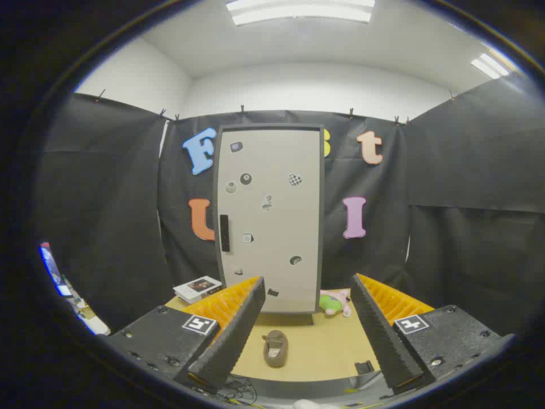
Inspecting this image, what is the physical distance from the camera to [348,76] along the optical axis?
1.214 metres

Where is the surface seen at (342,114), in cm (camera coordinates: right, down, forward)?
(49.3, -79.1, 117.8)

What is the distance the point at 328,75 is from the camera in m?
1.244

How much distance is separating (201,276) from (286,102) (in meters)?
1.646

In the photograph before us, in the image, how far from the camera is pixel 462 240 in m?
0.574

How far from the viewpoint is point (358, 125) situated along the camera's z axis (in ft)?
3.799

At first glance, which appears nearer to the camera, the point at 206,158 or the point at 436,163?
the point at 436,163

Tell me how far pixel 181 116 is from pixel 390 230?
6.693 feet

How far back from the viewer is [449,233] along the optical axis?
2.242 feet

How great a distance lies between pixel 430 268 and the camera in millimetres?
794

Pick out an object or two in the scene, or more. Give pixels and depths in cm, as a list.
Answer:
- small white box (197, 288): 81.6 cm
- brown shoe (275, 347): 51.1 cm
- tall pale shoe cabinet (271, 218): 62.8 cm
- dark vertical handle (225, 233): 64.4 cm
- wooden table (326, 346): 48.7 cm

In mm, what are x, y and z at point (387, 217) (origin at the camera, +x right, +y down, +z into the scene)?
(782, 101, 1098)

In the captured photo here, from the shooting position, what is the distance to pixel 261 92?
1324 mm

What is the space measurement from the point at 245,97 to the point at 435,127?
4.829 feet

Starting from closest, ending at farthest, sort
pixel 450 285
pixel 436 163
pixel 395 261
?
pixel 450 285 < pixel 436 163 < pixel 395 261

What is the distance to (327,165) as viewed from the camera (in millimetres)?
1175

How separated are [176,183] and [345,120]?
1355 millimetres

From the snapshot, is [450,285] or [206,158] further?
[206,158]
